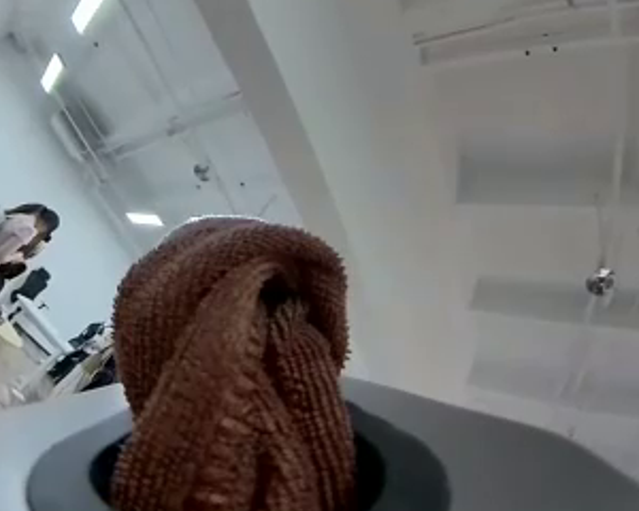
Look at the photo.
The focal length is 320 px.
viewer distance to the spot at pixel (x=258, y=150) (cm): 339
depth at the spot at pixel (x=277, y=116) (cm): 119
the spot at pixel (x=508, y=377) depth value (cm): 428
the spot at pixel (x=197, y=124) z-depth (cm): 346
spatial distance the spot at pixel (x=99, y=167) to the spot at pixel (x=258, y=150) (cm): 412
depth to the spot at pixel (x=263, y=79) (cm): 109
